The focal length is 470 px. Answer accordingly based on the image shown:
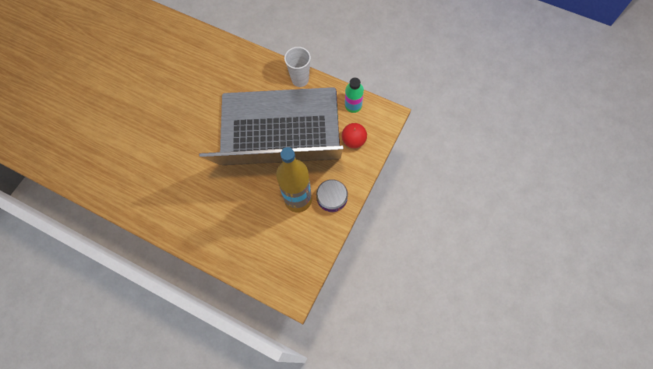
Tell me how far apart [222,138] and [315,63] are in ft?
3.38

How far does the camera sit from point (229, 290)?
73.72 inches

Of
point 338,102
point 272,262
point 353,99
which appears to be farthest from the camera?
point 338,102

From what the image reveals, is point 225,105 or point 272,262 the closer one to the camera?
point 272,262

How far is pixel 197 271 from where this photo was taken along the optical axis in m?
1.90

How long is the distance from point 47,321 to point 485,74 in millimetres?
2138

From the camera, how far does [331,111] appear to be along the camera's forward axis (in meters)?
1.38

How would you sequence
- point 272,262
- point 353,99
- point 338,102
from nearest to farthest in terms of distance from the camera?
point 272,262 < point 353,99 < point 338,102

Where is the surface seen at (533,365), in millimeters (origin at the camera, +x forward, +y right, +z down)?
(1753, 767, 672)

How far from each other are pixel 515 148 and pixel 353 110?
1.02 metres

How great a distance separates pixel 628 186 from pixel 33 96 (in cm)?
225.0

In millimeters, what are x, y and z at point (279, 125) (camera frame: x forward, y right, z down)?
(1362, -136, -170)

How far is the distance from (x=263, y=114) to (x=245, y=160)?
0.618 ft

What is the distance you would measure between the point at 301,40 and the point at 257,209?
1268mm

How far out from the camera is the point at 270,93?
1.40 metres

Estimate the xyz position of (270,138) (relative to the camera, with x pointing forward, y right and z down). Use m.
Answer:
(1.348, -0.161, -0.132)

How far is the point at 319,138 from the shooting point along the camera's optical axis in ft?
4.41

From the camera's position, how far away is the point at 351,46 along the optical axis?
2277 mm

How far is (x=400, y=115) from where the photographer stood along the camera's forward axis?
1.38 meters

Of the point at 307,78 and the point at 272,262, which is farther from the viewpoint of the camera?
the point at 307,78

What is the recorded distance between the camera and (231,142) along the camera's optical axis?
1346 millimetres

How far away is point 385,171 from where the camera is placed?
2.04 meters
